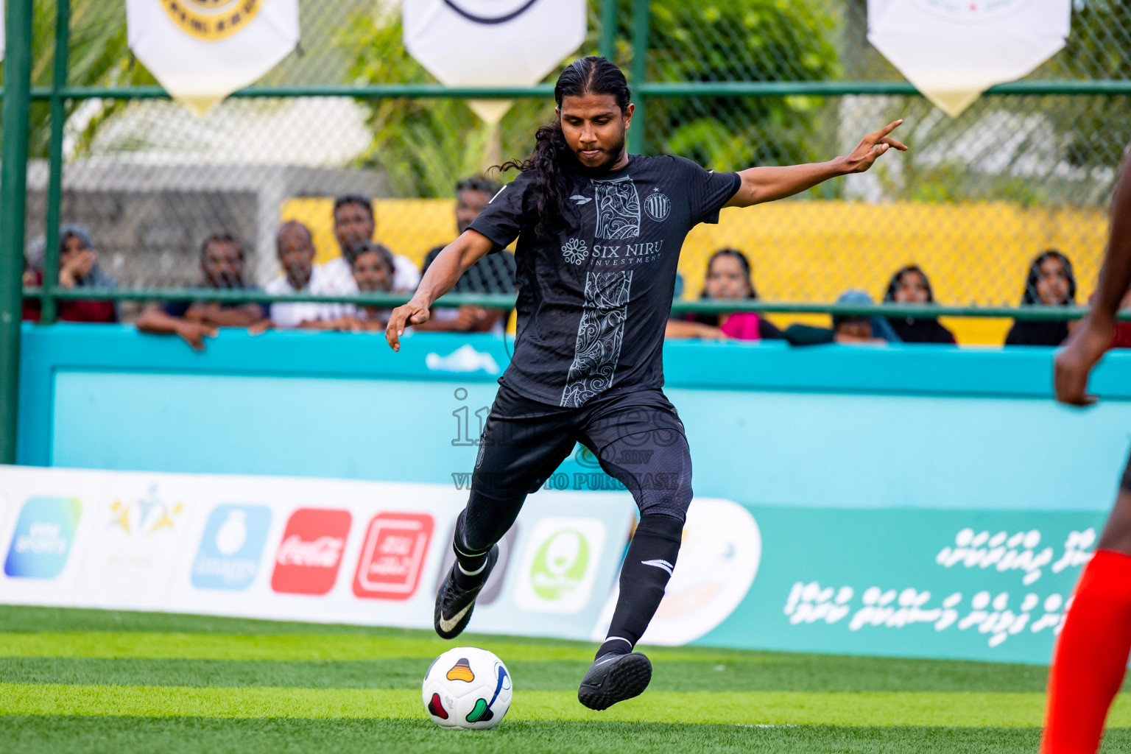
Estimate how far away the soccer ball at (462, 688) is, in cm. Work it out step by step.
Endpoints: (421, 688), (512, 688)
Actual size ≈ 28.8 cm
Apparent size = 512 - 421 = 91 px
Focal length ≈ 2490 px
Depth = focal length × actual size / apparent size = 2490 × 28.8 / 91 = 788.0 cm
